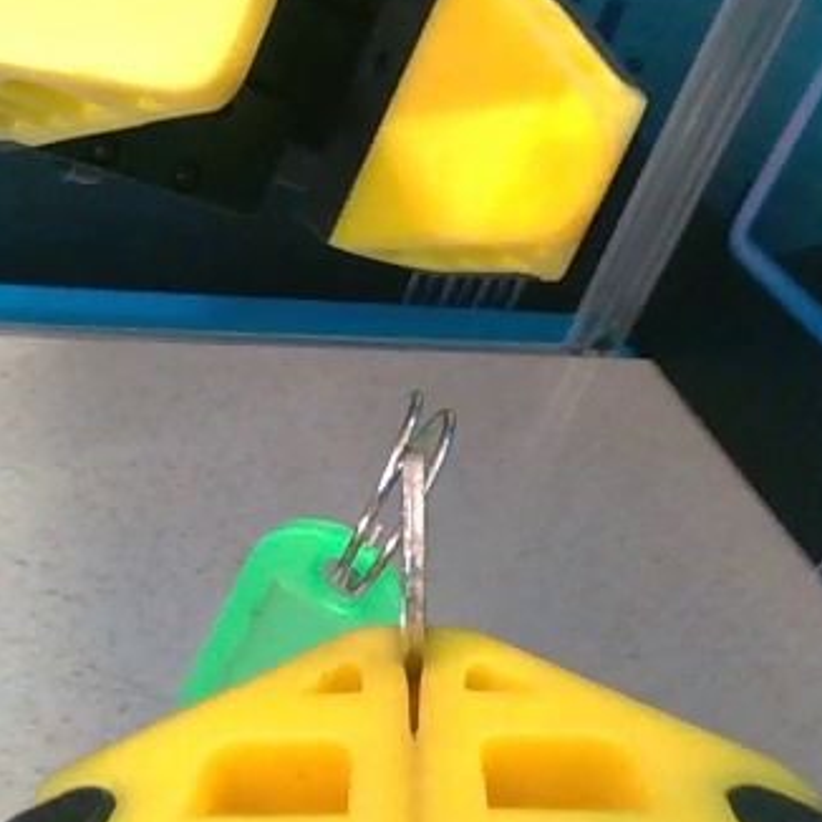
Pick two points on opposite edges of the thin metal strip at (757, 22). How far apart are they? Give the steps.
True size ≈ 5.7 cm
Endpoints: (722, 4), (782, 35)
Size in pixels = √((782 - 722)² + (35 - 4)²) = 68 px
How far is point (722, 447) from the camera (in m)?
0.850
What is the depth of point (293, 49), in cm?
18.3
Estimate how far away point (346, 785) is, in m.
0.071
